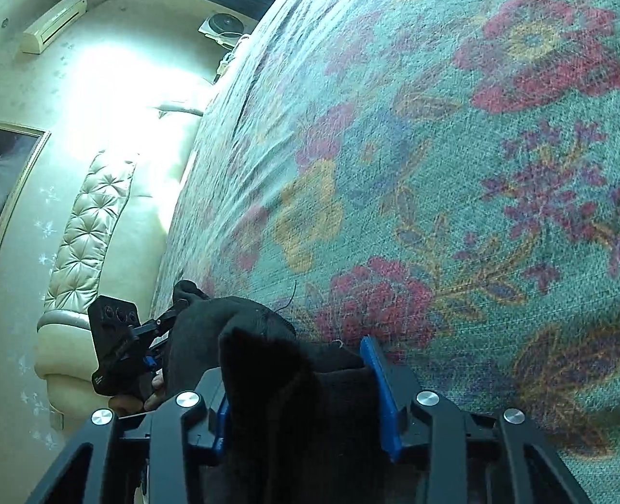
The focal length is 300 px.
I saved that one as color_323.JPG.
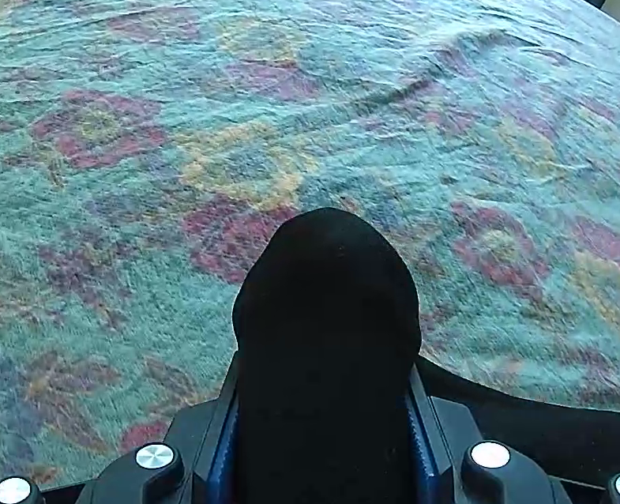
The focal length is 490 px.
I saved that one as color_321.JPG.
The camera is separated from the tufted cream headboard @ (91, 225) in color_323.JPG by 118.9cm.
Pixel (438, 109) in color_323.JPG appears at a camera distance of 11.3cm.
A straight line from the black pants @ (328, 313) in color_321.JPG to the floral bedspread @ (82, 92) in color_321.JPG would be 25.2cm long.
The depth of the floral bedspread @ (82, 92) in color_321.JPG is 26.9cm.
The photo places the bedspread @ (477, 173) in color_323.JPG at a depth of 9.2cm.
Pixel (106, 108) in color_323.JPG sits 150.5cm from the camera.
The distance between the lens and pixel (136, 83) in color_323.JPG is 158.7cm.
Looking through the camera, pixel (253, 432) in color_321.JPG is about 8.7cm away.
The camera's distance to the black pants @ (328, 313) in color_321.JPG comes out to 9.7cm.
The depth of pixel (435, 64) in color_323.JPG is 11.9cm.
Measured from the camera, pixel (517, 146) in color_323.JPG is 7.8cm away.
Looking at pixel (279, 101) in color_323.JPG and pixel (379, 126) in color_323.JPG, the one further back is pixel (279, 101) in color_323.JPG.
